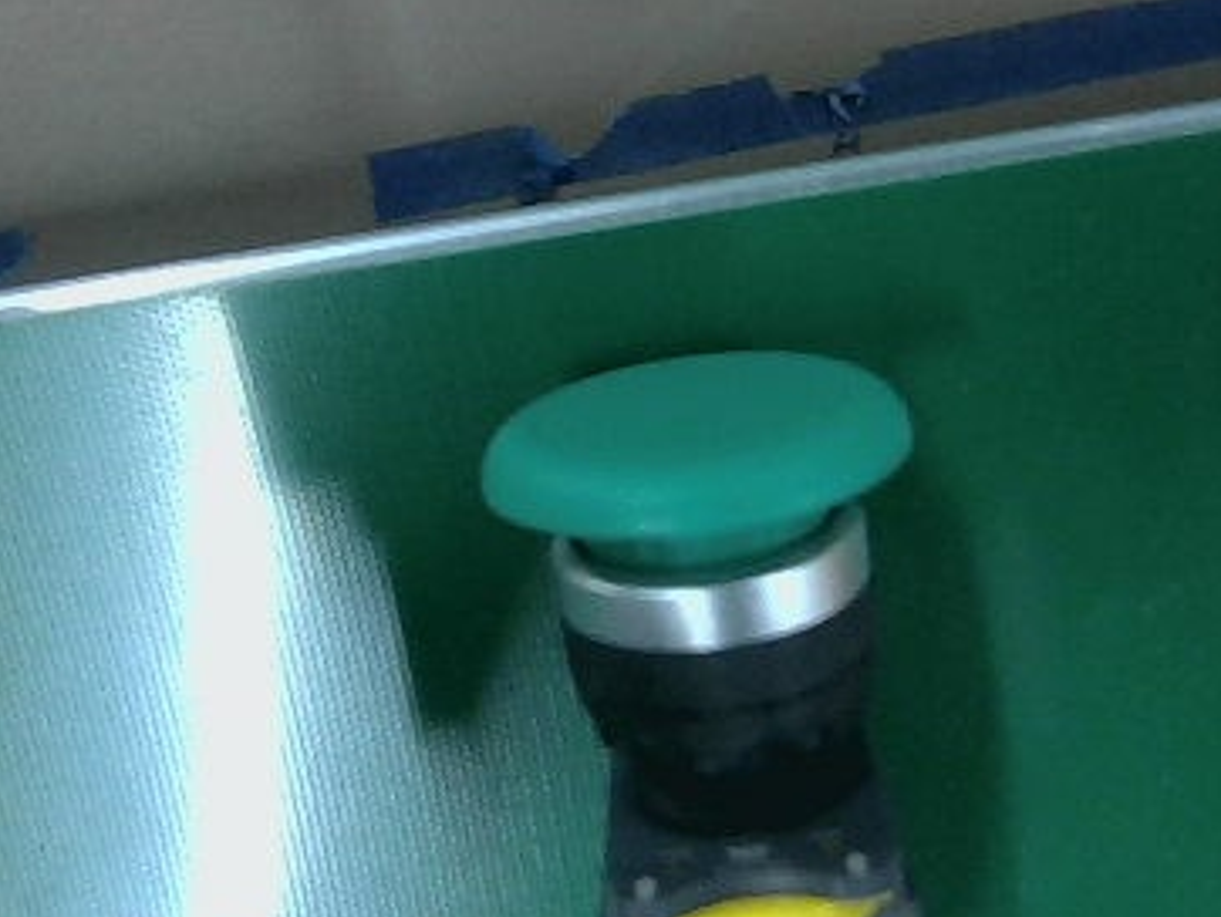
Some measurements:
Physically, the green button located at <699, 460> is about 4.3 cm in length.
